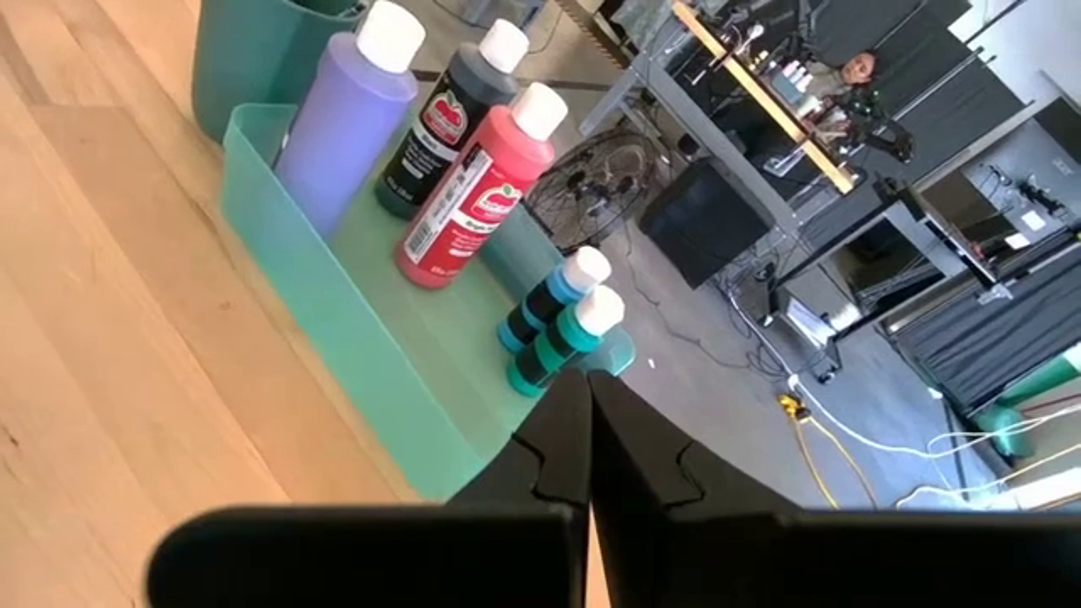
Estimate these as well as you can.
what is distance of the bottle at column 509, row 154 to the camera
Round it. Roughly 0.33 m from the viewpoint.
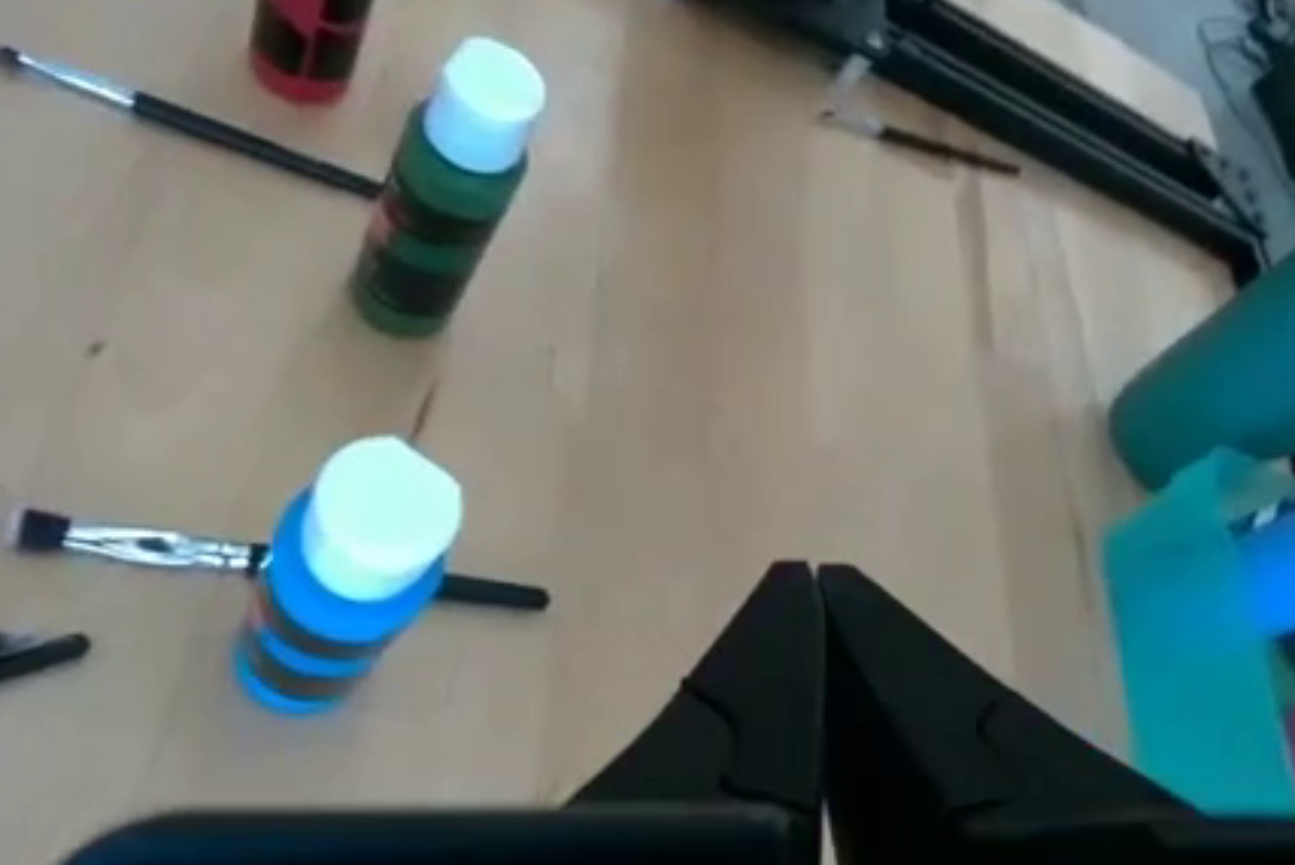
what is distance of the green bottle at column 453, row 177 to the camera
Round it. Roughly 0.26 m from the viewpoint.
